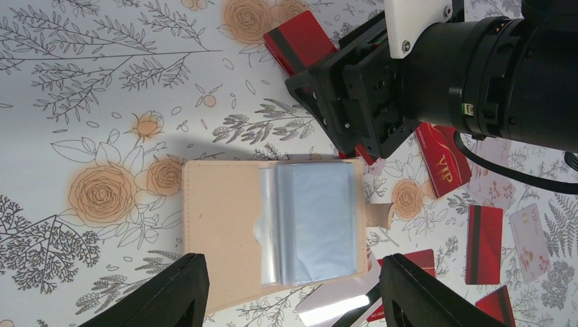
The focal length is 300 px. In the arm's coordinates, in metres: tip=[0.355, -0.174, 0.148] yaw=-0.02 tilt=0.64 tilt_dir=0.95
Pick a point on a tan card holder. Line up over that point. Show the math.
Tan card holder: pixel (221, 183)
Going straight down, the gripper lands at: (229, 225)
Error right in the picture: about -0.006 m
Error up in the picture: about 0.030 m
Picture right, in the arm's axes = (cos(yaw), sin(yaw)) = (cos(-0.02), sin(-0.02)) = (1.000, -0.020)
Picture up, in the arm's axes = (-sin(yaw), cos(yaw)) = (0.020, 1.000)
Move = error right * picture right + error up * picture up = -0.006 * (1.000, -0.020) + 0.030 * (0.020, 1.000) = (-0.005, 0.030) m
New position = tip + move = (0.355, -0.174) + (-0.005, 0.030) = (0.350, -0.144) m
Distance to move = sqrt((-0.005)^2 + 0.030^2) = 0.030 m
Already lined up (within 0.02 m)? 0.030 >= 0.02, so no
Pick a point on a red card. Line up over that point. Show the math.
Red card: pixel (487, 216)
Going straight down, the gripper lands at: (229, 225)
Error right in the picture: about 0.290 m
Error up in the picture: about -0.009 m (measured in the arm's xy plane; from this camera angle, the point appears above the landing spot)
Picture right, in the arm's axes = (cos(yaw), sin(yaw)) = (cos(-0.02), sin(-0.02)) = (1.000, -0.020)
Picture up, in the arm's axes = (-sin(yaw), cos(yaw)) = (0.020, 1.000)
Move = error right * picture right + error up * picture up = 0.290 * (1.000, -0.020) + (-0.009) * (0.020, 1.000) = (0.290, -0.015) m
New position = tip + move = (0.355, -0.174) + (0.290, -0.015) = (0.645, -0.189) m
Distance to move = sqrt(0.290^2 + (-0.015)^2) = 0.290 m
Already lined up (within 0.02 m)? 0.290 >= 0.02, so no
